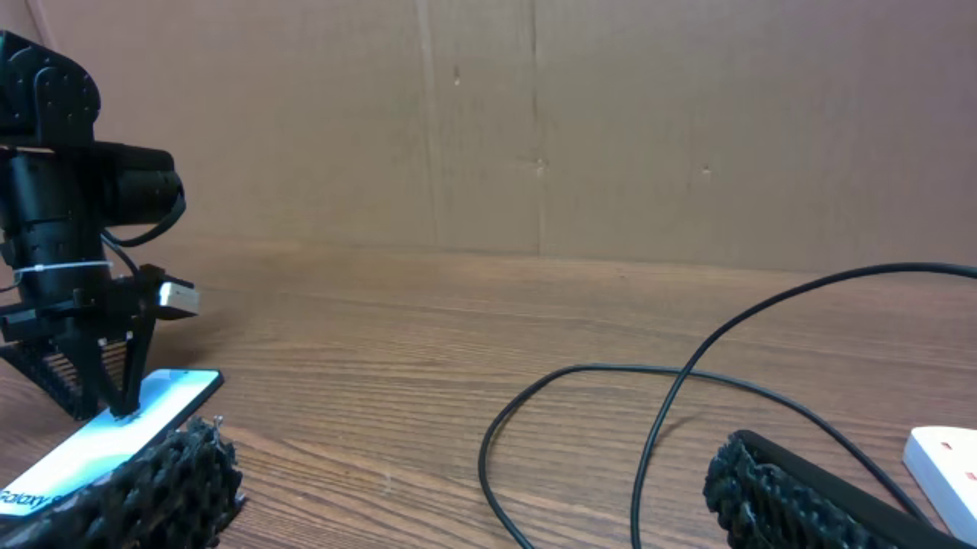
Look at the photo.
How far apart sideways are the gripper tips and the white plug block seen at [941, 447], and in what direction (inches)?
right 10.4in
From the tips of the fingers, how far forward along the approach axis is the white plug block seen at [941, 447] (inches)?
5.8in
